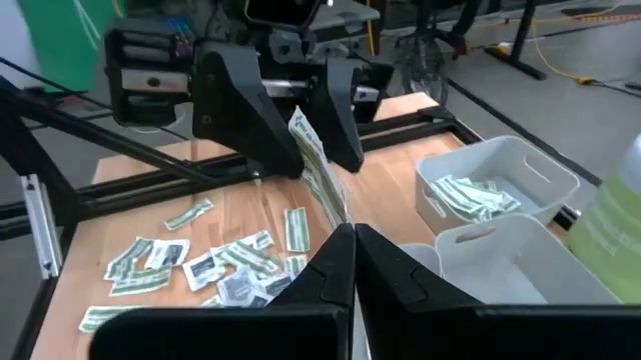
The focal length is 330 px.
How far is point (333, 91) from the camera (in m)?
0.194
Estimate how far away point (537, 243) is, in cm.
39.4
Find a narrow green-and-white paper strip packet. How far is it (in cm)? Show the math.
Pixel: (203, 205)
Edge pixels: (168, 227), (210, 202)
Apparent size = √((210 − 168)² + (227 − 202)²) = 49 px
Real size ≈ 7.7 cm
Depth = focal length × real size / apparent size = 330 × 7.7 / 49 = 51.9 cm
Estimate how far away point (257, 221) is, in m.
0.522
